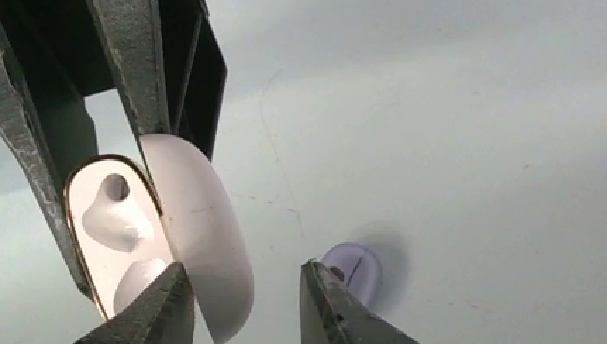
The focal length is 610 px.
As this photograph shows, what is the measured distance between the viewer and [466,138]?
505 mm

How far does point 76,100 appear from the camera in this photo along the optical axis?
195 mm

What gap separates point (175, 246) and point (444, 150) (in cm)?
39.3

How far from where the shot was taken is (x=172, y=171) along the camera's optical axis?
141 mm

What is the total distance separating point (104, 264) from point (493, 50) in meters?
0.464

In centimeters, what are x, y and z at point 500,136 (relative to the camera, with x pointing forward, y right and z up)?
(50.2, 15.6, 2.8)

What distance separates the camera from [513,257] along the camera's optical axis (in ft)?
1.503

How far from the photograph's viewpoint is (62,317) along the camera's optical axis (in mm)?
481

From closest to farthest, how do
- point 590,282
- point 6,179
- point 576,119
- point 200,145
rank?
point 200,145, point 590,282, point 576,119, point 6,179

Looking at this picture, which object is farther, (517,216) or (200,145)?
(517,216)

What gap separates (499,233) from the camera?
0.467 m

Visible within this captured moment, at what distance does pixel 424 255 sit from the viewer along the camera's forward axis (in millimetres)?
467

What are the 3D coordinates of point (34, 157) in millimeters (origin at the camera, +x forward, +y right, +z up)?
(154, -71, 4)

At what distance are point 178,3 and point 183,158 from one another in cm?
6.0

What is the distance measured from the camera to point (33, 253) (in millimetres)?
511

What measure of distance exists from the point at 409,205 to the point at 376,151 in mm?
54

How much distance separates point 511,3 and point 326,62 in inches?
6.67

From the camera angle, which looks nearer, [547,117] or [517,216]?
[517,216]

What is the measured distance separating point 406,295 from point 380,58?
0.214 metres

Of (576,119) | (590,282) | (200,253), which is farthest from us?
(576,119)

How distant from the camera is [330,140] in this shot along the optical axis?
0.520 metres

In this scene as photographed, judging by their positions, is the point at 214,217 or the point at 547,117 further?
the point at 547,117

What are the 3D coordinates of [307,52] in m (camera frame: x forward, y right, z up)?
(0.562, 0.002, 0.108)
